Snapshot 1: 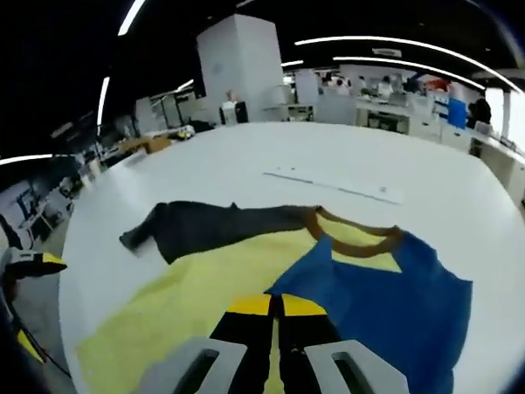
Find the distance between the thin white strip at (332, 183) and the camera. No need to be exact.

33cm

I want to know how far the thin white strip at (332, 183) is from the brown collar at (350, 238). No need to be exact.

15cm

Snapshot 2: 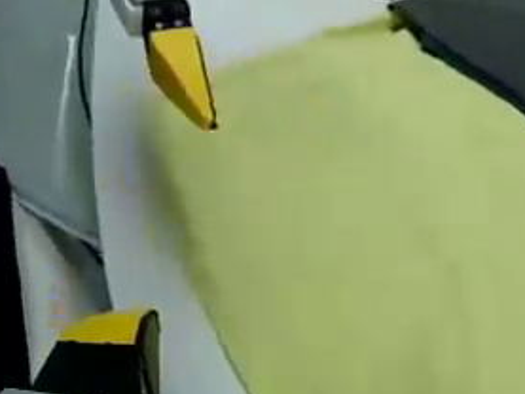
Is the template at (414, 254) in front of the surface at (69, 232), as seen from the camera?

Yes

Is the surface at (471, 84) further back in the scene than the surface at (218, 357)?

Yes

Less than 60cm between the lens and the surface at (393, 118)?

Yes

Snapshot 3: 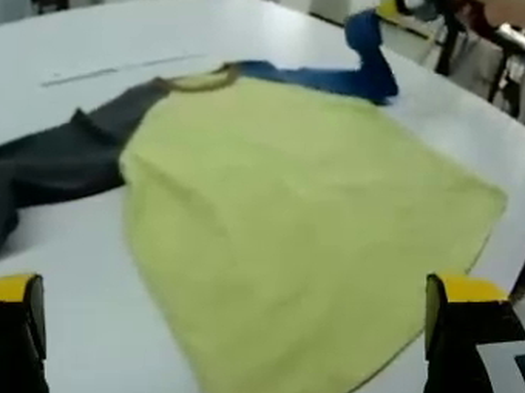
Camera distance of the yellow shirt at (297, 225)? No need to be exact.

27cm

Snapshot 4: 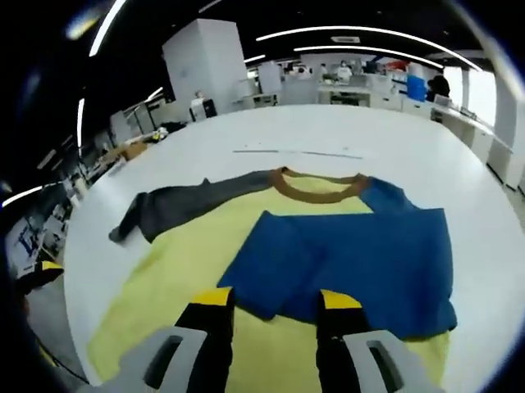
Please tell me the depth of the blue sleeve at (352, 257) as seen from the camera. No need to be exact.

14cm

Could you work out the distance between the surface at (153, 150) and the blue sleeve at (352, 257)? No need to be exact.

106cm

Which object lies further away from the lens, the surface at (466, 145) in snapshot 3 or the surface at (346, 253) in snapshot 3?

The surface at (466, 145) in snapshot 3

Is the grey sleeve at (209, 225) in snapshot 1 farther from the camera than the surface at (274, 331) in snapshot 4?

Yes

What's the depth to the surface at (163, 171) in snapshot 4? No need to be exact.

43cm

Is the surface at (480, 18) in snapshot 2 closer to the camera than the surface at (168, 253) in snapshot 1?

No

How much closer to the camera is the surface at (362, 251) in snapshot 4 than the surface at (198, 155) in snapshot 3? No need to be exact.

17cm

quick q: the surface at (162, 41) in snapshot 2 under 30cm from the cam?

Yes

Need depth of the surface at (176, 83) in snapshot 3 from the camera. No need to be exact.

42cm

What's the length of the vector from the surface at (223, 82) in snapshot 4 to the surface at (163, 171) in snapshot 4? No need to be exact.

262cm

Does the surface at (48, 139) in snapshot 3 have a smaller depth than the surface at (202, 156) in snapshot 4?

Yes

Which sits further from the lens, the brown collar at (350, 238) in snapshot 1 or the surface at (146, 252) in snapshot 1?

The surface at (146, 252) in snapshot 1

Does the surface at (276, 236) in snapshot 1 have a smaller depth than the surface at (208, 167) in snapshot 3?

Yes

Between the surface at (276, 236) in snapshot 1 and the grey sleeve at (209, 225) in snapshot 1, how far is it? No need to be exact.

11cm

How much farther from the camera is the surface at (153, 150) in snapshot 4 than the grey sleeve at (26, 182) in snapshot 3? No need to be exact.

55cm

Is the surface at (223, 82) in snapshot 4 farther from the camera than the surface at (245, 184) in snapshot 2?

Yes

